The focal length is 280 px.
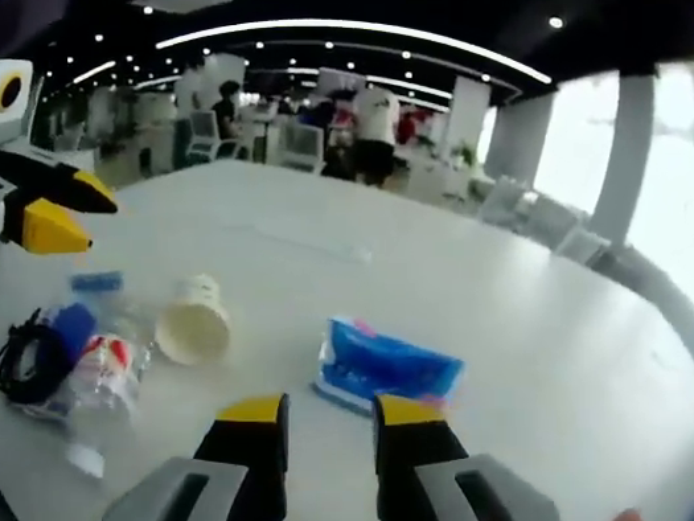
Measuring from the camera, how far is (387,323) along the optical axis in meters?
0.35

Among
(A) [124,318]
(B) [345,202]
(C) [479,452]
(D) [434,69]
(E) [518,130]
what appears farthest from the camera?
(D) [434,69]

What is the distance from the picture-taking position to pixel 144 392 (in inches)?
7.14

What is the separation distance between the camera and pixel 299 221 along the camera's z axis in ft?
1.94

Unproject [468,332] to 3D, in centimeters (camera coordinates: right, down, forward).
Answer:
(17.3, 9.9, 36.1)

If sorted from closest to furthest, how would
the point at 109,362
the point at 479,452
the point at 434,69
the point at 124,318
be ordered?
the point at 109,362 → the point at 479,452 → the point at 124,318 → the point at 434,69

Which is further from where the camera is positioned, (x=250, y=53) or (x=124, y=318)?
(x=250, y=53)

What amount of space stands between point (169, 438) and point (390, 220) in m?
0.67

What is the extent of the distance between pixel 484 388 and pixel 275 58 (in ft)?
20.39

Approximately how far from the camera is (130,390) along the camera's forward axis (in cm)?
15.4

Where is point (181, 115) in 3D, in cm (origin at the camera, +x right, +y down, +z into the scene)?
(-197.3, -181.2, 266.4)

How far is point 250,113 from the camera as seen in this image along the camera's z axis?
3.13 meters

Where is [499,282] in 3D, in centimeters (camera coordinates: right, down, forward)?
(32.3, 4.3, 53.2)

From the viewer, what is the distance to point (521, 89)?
3728 millimetres

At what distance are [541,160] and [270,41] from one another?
5.15 metres

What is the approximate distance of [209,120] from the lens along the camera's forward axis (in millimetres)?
2406

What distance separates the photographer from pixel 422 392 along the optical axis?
0.24 metres

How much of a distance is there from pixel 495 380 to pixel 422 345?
10.5 cm

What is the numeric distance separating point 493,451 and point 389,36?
543.4cm

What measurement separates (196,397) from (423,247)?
0.53 meters

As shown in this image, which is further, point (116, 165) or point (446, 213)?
point (116, 165)

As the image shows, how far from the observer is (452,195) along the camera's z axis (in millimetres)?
3297

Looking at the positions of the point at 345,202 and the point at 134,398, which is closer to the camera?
the point at 134,398
